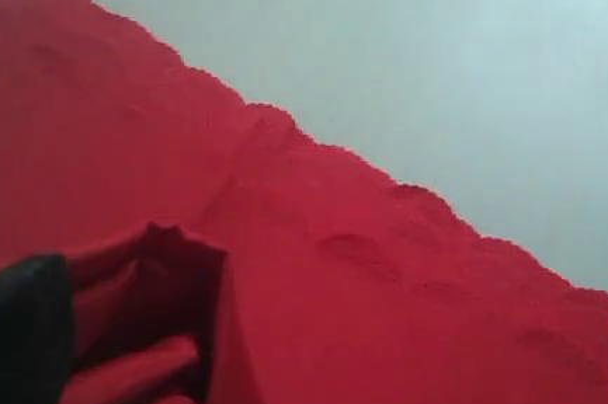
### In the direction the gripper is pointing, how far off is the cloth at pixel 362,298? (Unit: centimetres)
9.8 centimetres.

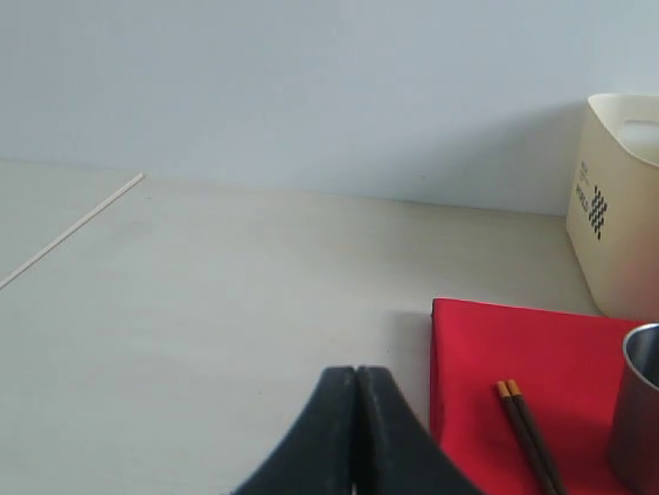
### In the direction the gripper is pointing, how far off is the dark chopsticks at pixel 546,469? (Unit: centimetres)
16.7 centimetres.

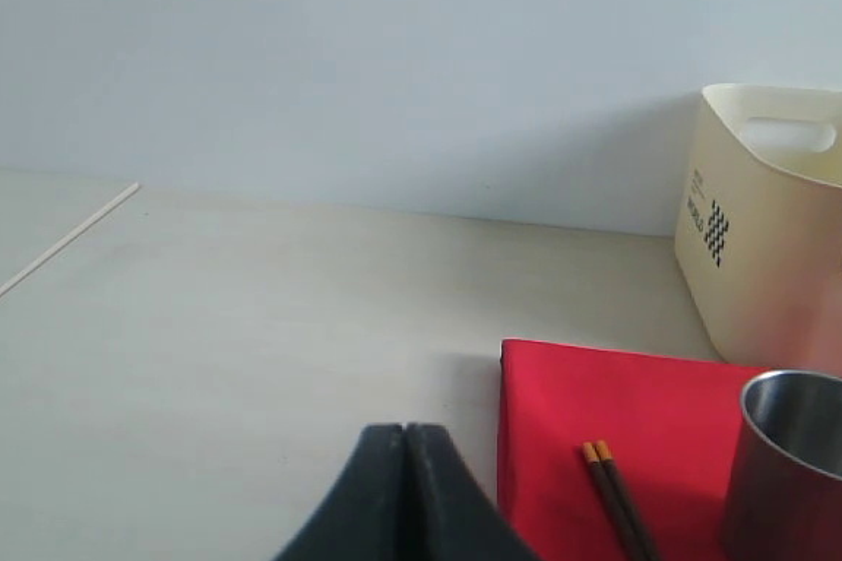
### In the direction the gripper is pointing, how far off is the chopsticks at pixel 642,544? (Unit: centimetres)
15.8 centimetres.

